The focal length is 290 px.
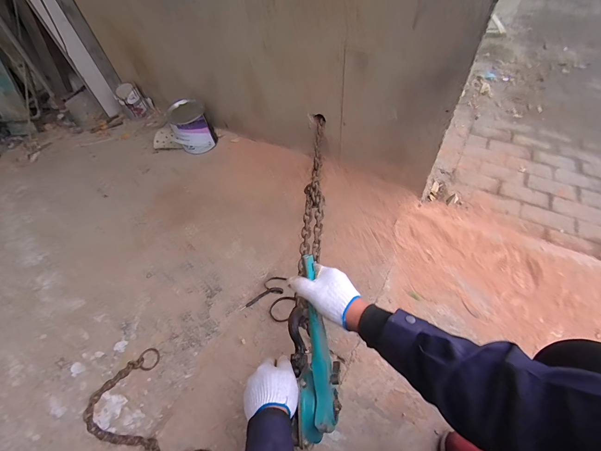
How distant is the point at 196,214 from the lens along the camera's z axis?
1.01 meters

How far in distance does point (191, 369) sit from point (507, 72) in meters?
2.36

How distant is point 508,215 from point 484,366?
103.9 cm

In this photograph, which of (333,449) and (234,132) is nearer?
(333,449)

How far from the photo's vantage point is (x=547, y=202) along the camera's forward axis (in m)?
1.21

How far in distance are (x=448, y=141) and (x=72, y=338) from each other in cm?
171.2

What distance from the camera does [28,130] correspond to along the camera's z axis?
1286 mm

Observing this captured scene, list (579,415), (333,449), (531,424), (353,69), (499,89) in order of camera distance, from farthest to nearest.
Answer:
(499,89) > (353,69) > (333,449) > (531,424) > (579,415)

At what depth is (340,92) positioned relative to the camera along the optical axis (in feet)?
2.79

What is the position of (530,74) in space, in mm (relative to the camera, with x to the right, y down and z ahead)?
(1436, -941, 1817)

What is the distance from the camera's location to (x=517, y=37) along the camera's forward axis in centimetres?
210.9

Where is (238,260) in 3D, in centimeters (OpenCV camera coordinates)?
(-19.0, 10.7, 88.8)

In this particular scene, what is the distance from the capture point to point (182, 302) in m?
0.82

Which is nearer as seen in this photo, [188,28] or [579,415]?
[579,415]

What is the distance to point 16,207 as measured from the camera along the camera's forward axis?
1.09 meters

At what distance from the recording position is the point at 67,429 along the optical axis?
2.152 ft

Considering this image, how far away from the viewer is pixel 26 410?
0.69 metres

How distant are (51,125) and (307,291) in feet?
5.10

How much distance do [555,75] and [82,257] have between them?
2.62 m

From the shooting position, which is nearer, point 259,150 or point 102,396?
point 102,396

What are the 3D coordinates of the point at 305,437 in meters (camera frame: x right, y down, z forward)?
(0.009, 0.361, 0.495)

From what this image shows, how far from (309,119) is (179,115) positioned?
0.53 m

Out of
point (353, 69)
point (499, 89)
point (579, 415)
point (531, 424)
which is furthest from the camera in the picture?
point (499, 89)
